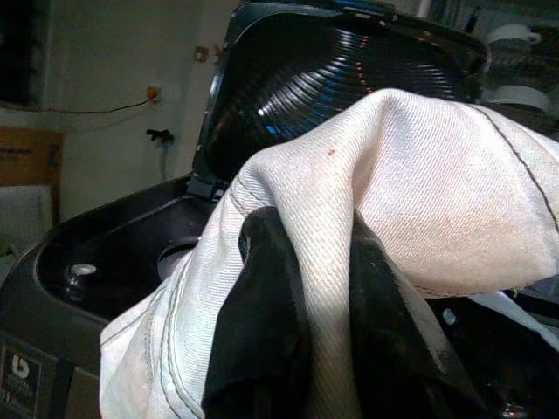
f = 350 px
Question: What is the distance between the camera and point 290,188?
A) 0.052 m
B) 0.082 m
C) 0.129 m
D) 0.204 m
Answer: B

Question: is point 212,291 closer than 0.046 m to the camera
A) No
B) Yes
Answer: A

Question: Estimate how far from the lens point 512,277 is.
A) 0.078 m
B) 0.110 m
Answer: B

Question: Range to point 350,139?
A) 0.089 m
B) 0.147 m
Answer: A

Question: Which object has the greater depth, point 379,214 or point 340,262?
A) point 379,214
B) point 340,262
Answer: A

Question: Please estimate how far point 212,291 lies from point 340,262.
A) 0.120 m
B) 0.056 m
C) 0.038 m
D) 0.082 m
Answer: B

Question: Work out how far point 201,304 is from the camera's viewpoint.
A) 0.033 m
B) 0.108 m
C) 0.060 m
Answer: B

